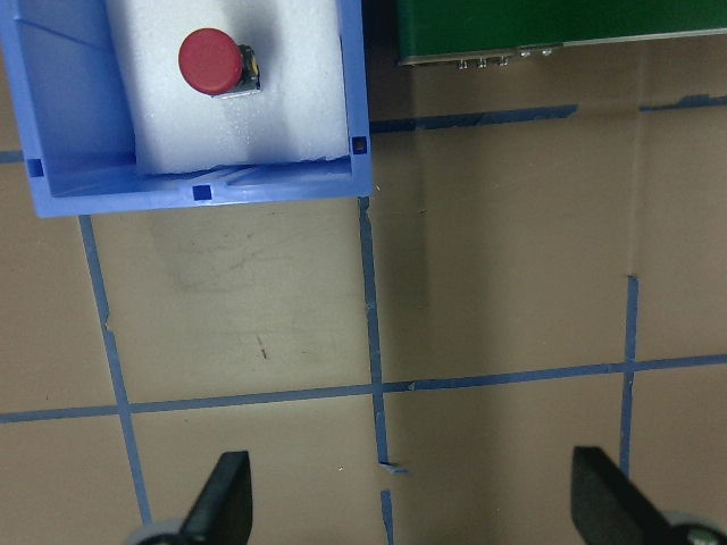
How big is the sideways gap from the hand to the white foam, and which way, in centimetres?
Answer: 14.9 to the left
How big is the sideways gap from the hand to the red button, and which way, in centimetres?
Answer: 10.8 to the left
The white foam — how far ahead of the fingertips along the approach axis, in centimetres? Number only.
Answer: 25.8
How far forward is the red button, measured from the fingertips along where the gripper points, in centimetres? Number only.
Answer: 17.8
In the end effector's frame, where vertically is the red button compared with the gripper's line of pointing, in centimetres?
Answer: 16.9 up
